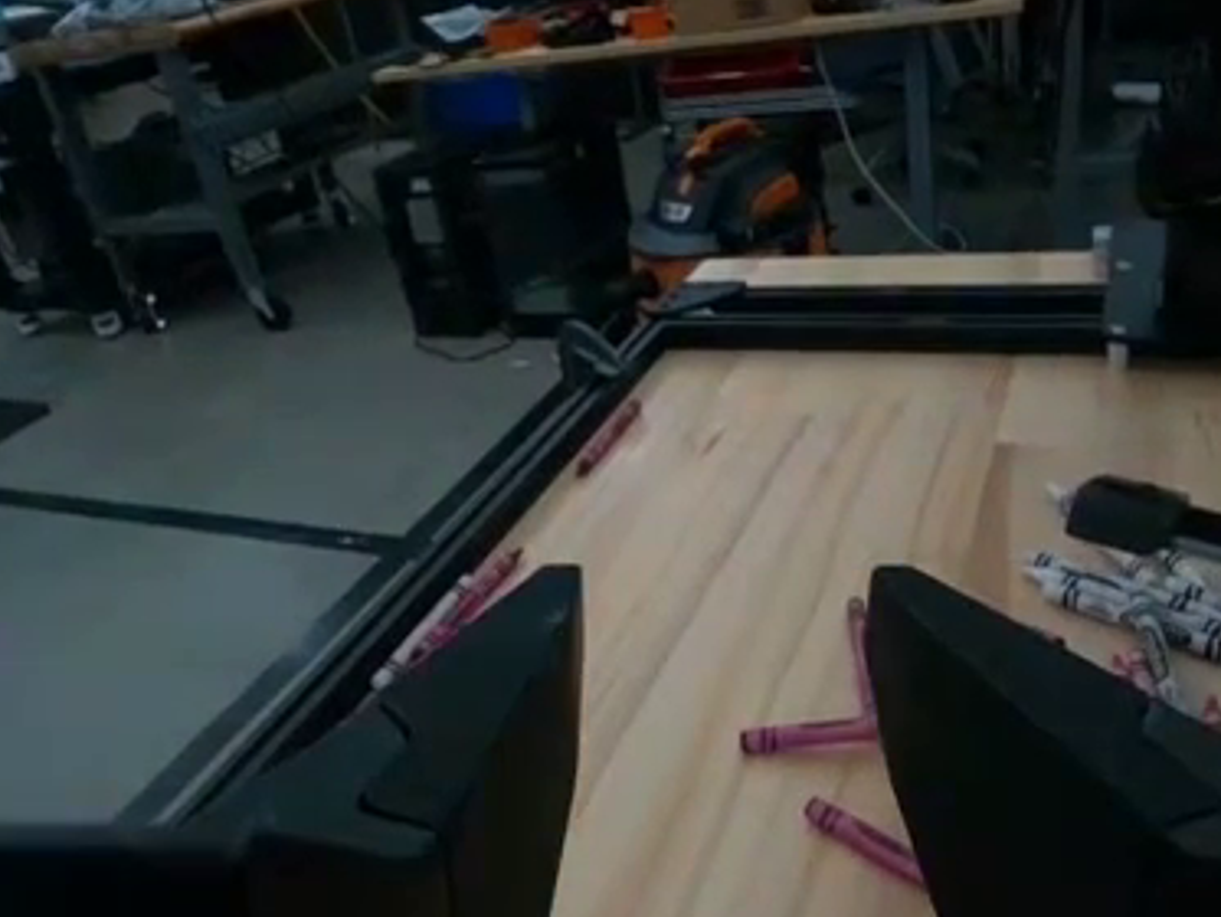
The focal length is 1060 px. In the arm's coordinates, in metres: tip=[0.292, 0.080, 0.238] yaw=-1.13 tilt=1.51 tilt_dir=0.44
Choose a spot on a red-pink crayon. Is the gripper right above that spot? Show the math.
Red-pink crayon: pixel (862, 836)
Where the gripper would land: below the picture
Offset right in the picture ≈ 0.031 m
Offset up in the picture ≈ 0.193 m
Picture right, in the arm's axes = (cos(yaw), sin(yaw)) = (cos(-1.13), sin(-1.13)) = (0.427, -0.904)
Picture up, in the arm's axes = (-sin(yaw), cos(yaw)) = (0.904, 0.427)
Move = offset right · picture right + offset up · picture up = 0.031 · (0.427, -0.904) + 0.193 · (0.904, 0.427) = (0.188, 0.054) m
Target = tip + move = (0.292, 0.080) + (0.188, 0.054) = (0.480, 0.134) m
Distance to move = √(0.188² + 0.054²) = 0.196 m
Lined up (within 0.02 m)? 0.196 ≥ 0.02, so no
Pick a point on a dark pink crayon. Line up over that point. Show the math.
Dark pink crayon: pixel (783, 738)
Where the gripper would land: below the picture
Offset right in the picture ≈ 0.011 m
Offset up in the picture ≈ 0.245 m
Picture right, in the arm's axes = (cos(yaw), sin(yaw)) = (cos(-1.13), sin(-1.13)) = (0.427, -0.904)
Picture up, in the arm's axes = (-sin(yaw), cos(yaw)) = (0.904, 0.427)
Move = offset right · picture right + offset up · picture up = 0.011 · (0.427, -0.904) + 0.245 · (0.904, 0.427) = (0.226, 0.095) m
Target = tip + move = (0.292, 0.080) + (0.226, 0.095) = (0.518, 0.175) m
Distance to move = √(0.226² + 0.095²) = 0.245 m
Lined up to begin with (within 0.02 m)? 0.245 ≥ 0.02, so no
